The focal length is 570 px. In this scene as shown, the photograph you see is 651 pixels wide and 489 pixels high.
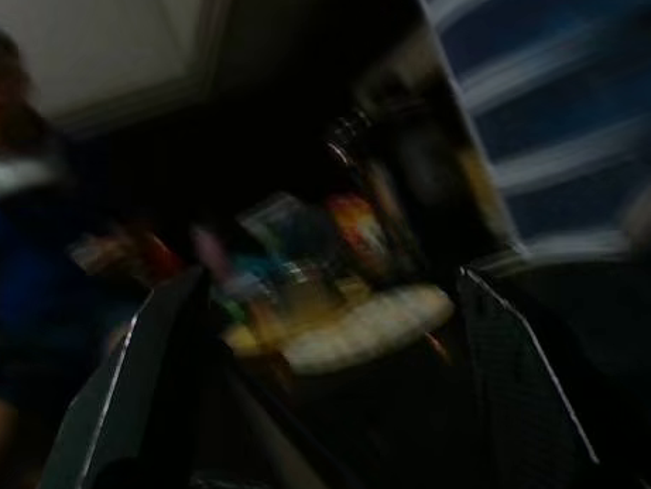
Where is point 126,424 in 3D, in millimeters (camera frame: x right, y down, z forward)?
(-23, 20, 65)

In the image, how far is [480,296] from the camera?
0.350 feet

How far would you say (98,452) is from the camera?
63mm

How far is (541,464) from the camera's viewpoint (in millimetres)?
79

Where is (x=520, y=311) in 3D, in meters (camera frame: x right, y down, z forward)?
(0.029, 0.010, 0.090)

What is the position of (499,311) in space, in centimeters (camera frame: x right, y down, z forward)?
(2.8, 1.1, 9.7)

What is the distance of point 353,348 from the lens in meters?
0.59

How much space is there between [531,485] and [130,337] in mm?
58

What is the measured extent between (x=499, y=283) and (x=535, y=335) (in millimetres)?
20

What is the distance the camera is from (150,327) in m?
0.08

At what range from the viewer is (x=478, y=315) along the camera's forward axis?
0.11 m

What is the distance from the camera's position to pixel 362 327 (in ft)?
2.15

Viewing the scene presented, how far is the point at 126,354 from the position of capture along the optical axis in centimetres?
7.5

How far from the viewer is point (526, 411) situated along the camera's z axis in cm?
8.4
